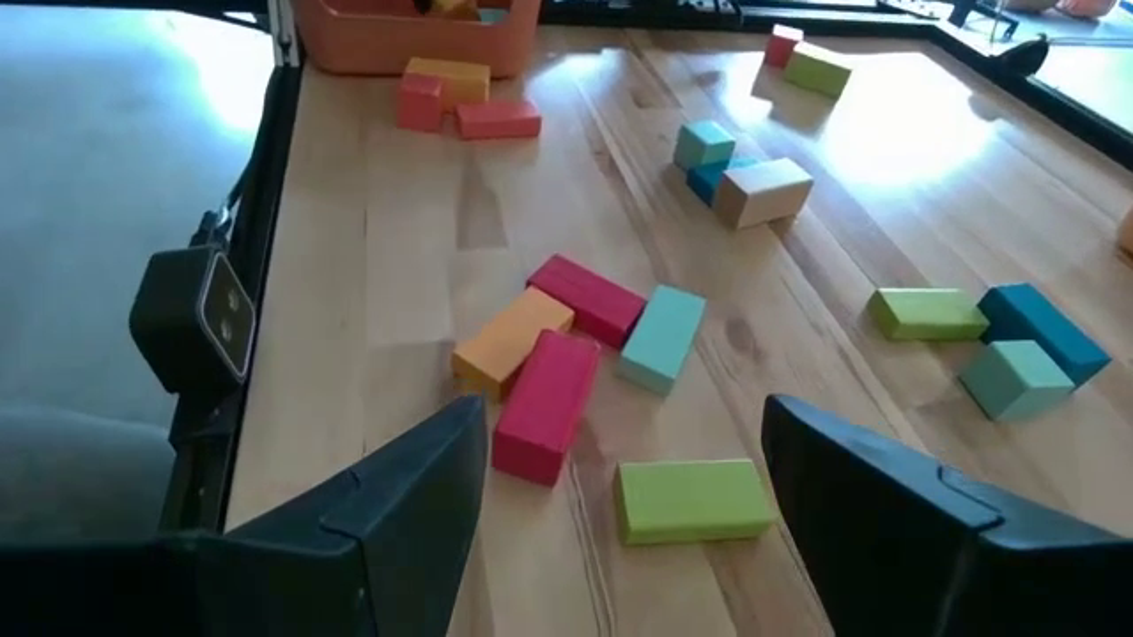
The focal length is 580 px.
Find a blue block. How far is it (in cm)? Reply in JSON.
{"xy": [1024, 317], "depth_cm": 31.8}
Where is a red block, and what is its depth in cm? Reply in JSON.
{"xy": [533, 439], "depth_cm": 22.7}
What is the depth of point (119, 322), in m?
1.238
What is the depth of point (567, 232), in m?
0.365
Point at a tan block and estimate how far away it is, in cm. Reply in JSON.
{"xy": [765, 188], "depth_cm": 37.4}
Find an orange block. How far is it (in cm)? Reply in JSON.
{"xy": [489, 354], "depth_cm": 26.9}
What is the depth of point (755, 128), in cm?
49.6
